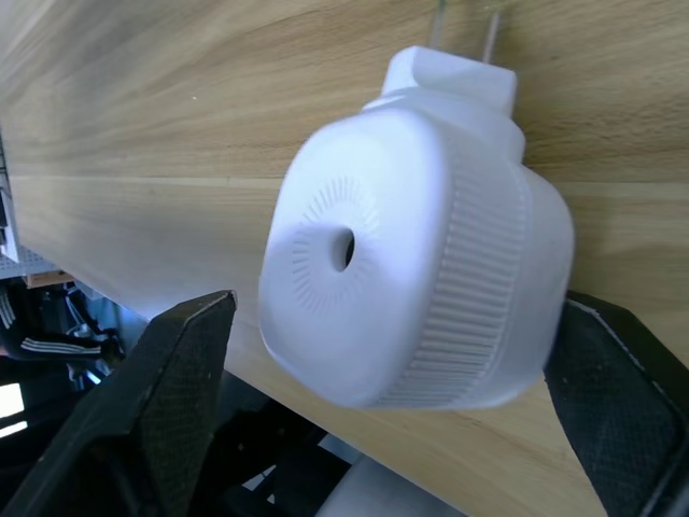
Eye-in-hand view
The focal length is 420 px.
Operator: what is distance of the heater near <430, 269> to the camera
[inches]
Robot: 2.8 in
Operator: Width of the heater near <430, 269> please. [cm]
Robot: 6.8 cm
